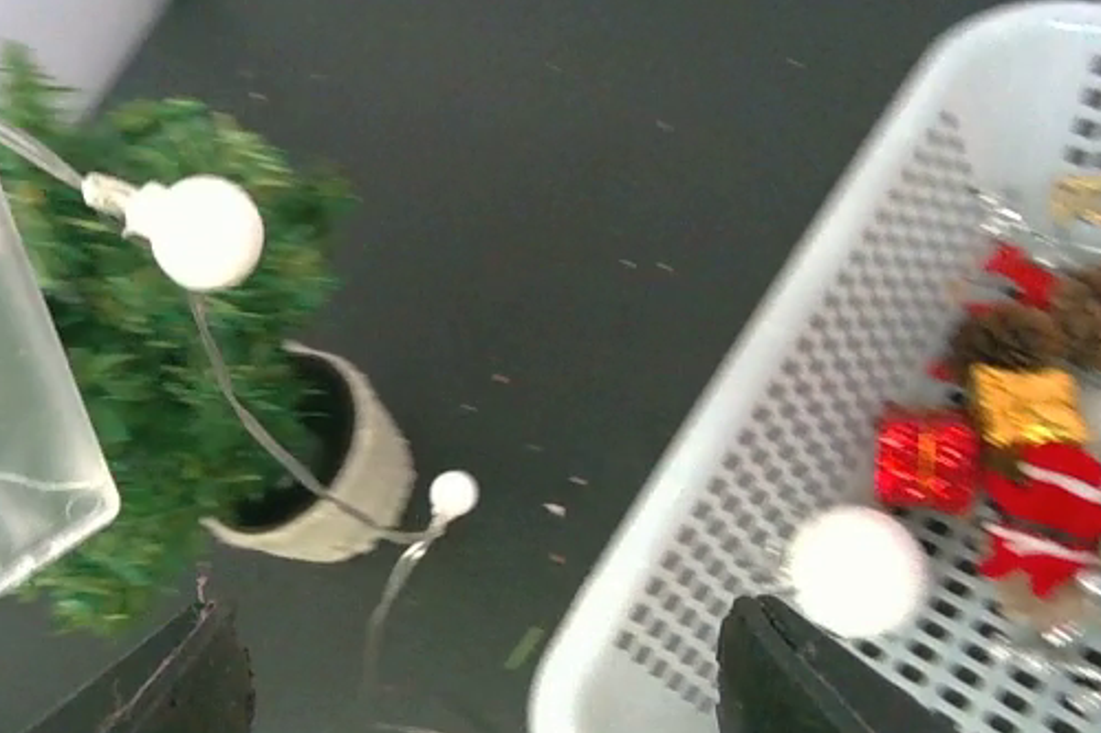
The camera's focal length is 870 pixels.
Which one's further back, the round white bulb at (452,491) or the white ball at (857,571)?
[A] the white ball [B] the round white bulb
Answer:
[B]
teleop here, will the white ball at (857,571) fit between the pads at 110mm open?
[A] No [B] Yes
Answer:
[B]
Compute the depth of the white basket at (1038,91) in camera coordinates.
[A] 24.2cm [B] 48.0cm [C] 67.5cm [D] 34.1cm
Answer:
[D]
